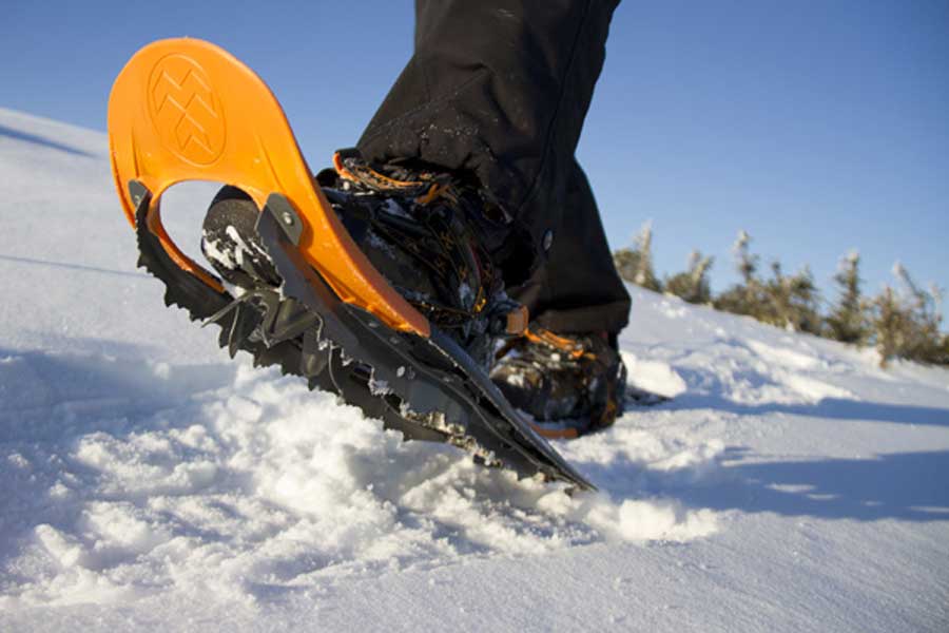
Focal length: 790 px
**Question:** Is the hiking boot at (394,242) less than 400 mm from the camera?
**Answer:** No

**Question:** Say the depth of pixel (417,247).
**Answer:** Around 651 mm

**Question:** Compute the norm of the vector from pixel (417,247) to the hiking boot at (394,242).
**Answer:** Around 22 mm

**Question:** i need the depth for pixel (205,303)
**Answer:** Around 691 mm

